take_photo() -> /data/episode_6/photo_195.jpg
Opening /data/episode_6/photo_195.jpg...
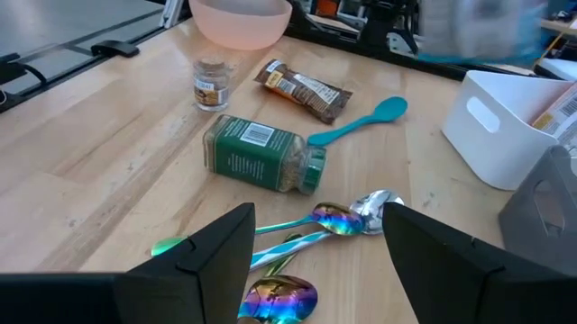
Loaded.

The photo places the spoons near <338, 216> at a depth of 238 mm.
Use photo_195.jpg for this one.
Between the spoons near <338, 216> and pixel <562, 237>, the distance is 154 mm.
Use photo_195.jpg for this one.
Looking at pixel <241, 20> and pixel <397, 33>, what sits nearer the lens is pixel <241, 20>.
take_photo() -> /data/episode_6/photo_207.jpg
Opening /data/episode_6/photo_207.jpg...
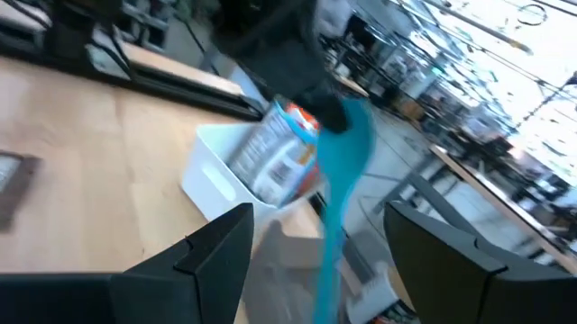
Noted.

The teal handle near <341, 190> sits 165 mm from the camera.
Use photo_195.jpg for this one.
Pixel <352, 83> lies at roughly 473 mm from the camera.
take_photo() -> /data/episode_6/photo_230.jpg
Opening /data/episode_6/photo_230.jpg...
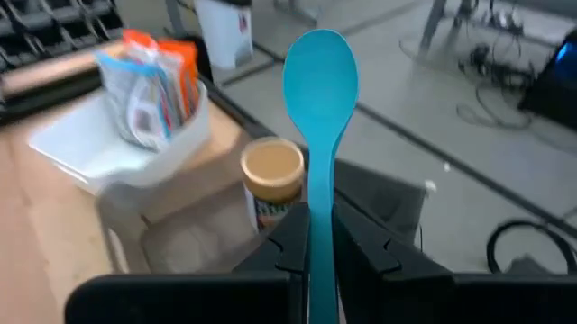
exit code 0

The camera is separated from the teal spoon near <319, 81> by 130 mm.
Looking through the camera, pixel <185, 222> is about 359 mm away.
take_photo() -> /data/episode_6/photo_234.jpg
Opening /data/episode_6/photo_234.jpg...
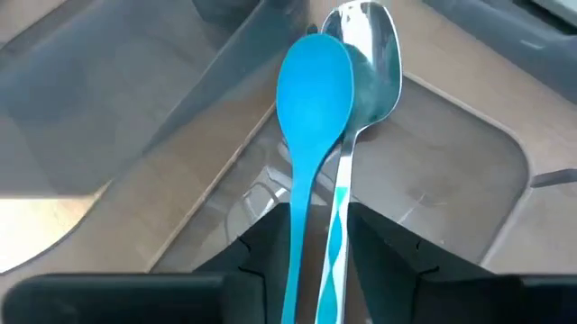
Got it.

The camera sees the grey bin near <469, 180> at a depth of 134 mm.
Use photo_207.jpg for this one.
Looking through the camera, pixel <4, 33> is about 369 mm away.
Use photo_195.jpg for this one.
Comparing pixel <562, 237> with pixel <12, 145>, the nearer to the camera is pixel <562, 237>.
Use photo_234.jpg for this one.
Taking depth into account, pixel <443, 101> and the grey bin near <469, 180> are 41 mm apart.
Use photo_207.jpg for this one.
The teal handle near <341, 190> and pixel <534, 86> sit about 4533 mm from each other.
